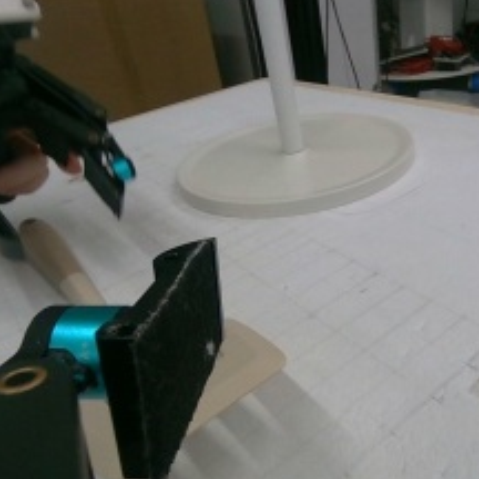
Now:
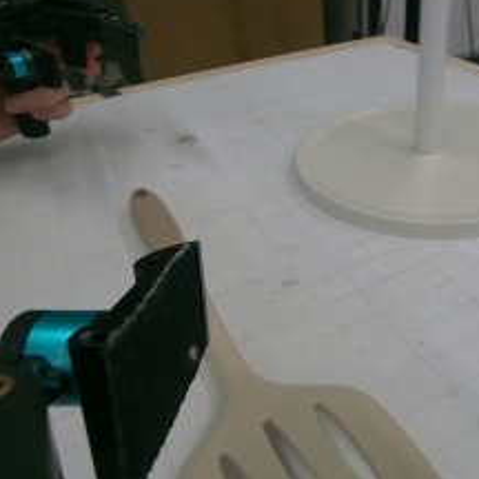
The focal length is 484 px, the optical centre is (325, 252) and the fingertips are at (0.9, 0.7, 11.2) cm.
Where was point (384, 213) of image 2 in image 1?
[256, 200]
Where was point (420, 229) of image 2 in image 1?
[286, 207]
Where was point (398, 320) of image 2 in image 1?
[266, 275]
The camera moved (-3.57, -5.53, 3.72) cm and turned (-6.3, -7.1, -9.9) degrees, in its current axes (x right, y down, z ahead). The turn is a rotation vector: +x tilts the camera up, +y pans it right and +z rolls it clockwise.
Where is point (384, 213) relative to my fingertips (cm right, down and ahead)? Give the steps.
In image 1: (256, 200)
Lens distortion: small
Corrected for the turn = (256, 200) rotated by (6.3, 7.1, 9.9) degrees = (330, 140)
Disparity in y = 140 − 213 = -73 px
Pixels from centre = 140 − 252 = -112 px
Depth = (focal length × move down − pixels from centre × move ahead) ÷ disparity = (484 × (-5.53) − (-112) × 3.72) ÷ (-73) = (-2676.52 − (-416.64)) ÷ (-73) = -2259.88 ÷ (-73) = 31.0 cm
Right of the camera = (x − centre x) × depth ÷ focal length = (384 − 325) × 31.0 ÷ 484 = 3.8 cm
Down from the camera = (y − centre y) × depth ÷ focal length = (213 − 252) × 31.0 ÷ 484 = -2.5 cm
From the fingertips = (right, down, depth) − fingertips = (3.8, -2.5, 31.0) − (0.9, 0.7, 11.2) = (2.9, -3.2, 19.8) cm
Between the fingers? no
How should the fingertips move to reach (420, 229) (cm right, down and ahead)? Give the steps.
In image 1: (286, 207)
Lens distortion: small
Corrected for the turn = (286, 207) rotated by (6.3, 7.1, 9.9) degrees = (359, 152)
Disparity in y = 152 − 229 = -77 px
Pixels from centre = 152 − 252 = -100 px
Depth = (focal length × move down − pixels from centre × move ahead) ÷ disparity = (484 × (-5.53) − (-100) × 3.72) ÷ (-77) = (-2676.52 − (-372)) ÷ (-77) = -2304.52 ÷ (-77) = 29.9 cm
Right of the camera = (x − centre x) × depth ÷ focal length = (420 − 325) × 29.9 ÷ 484 = 5.9 cm
Down from the camera = (y − centre y) × depth ÷ focal length = (229 − 252) × 29.9 ÷ 484 = -1.4 cm
From the fingertips = (right, down, depth) − fingertips = (5.9, -1.4, 29.9) − (0.9, 0.7, 11.2) = (5.0, -2.1, 18.7) cm
Between the fingers? no
